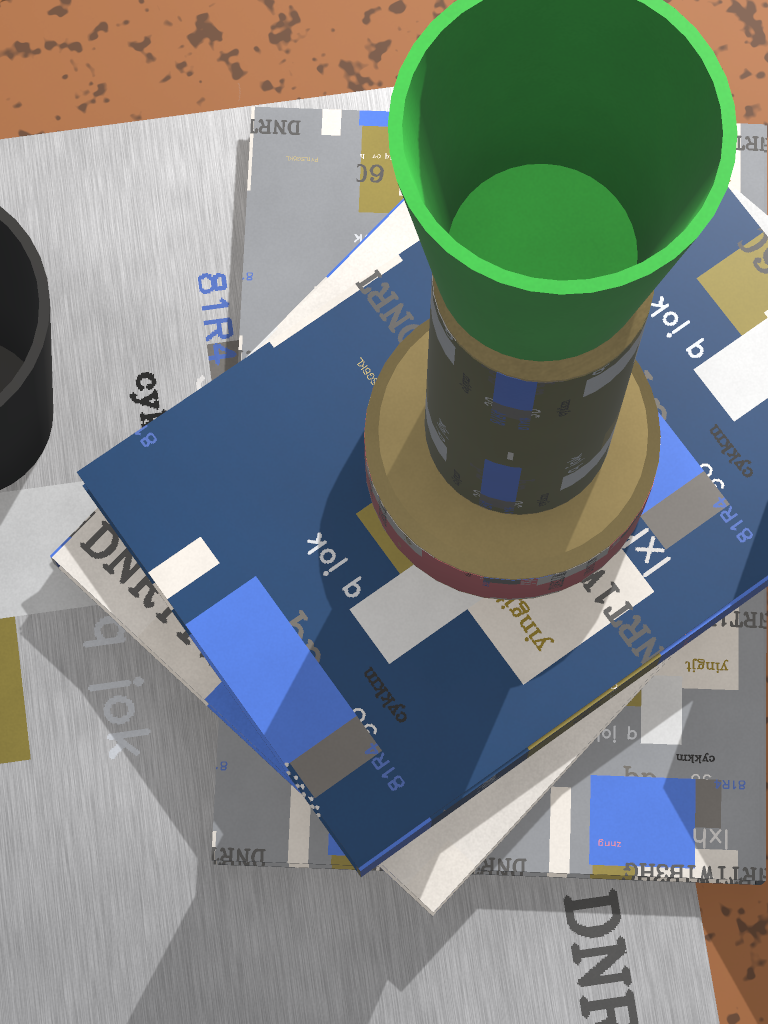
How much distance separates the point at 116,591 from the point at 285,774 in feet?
0.248

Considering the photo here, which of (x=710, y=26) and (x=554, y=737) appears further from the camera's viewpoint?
(x=710, y=26)

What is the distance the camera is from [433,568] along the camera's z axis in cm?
76.9

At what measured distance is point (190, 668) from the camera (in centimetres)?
79.5

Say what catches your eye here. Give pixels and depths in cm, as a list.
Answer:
- cup [558, 162]: 63.2 cm

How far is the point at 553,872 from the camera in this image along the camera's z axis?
0.792 m

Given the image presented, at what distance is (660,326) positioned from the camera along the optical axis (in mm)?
805

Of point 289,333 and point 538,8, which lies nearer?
point 538,8

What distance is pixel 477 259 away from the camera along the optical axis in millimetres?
548

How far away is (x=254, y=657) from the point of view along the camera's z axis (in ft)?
2.557

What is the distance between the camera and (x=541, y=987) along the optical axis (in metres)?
0.794

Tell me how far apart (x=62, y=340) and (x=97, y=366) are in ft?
0.047

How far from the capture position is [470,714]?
77.5 centimetres

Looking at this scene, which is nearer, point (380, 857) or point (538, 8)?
point (538, 8)

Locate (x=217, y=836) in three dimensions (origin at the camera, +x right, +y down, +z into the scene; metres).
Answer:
(-0.050, 0.097, 0.794)

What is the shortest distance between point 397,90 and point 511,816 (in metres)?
0.290

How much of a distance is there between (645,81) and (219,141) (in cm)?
30.0

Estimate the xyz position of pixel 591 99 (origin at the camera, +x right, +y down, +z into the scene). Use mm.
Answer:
(47, -93, 603)
